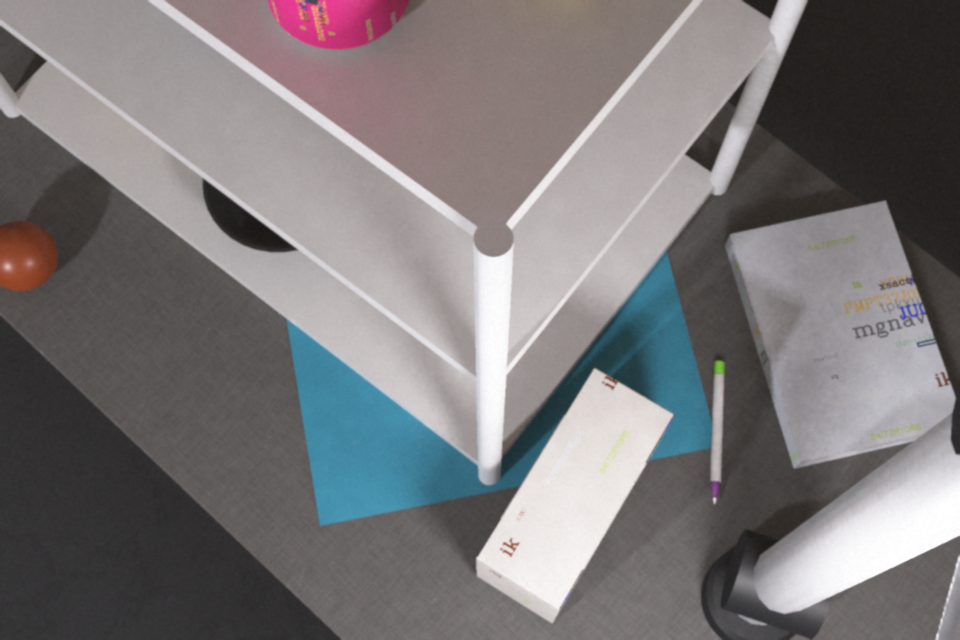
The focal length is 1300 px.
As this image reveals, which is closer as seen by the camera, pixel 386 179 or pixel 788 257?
pixel 386 179

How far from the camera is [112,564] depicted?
1665mm

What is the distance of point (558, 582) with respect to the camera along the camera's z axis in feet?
2.940

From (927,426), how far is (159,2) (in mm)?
679

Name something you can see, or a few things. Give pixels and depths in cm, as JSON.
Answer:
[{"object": "pen", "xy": [717, 427], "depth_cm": 102.4}, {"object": "book", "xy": [840, 333], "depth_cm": 103.1}]

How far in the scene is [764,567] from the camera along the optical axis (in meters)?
0.839

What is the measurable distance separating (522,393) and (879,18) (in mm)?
1159

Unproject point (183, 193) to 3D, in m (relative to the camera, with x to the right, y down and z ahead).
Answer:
(-0.246, -0.105, 1.081)

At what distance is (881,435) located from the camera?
1005 mm

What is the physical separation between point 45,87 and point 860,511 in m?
0.793

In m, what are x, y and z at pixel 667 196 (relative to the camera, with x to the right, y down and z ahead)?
(0.155, -0.102, 1.079)

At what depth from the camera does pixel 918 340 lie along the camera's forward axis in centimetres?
102.9

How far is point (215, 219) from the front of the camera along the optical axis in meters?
1.033

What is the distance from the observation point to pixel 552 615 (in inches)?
37.01

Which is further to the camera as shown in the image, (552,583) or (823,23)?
(823,23)

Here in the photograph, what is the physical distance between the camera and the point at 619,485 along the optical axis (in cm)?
91.7

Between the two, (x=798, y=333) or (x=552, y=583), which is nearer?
(x=552, y=583)

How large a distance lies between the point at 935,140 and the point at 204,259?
1184 mm
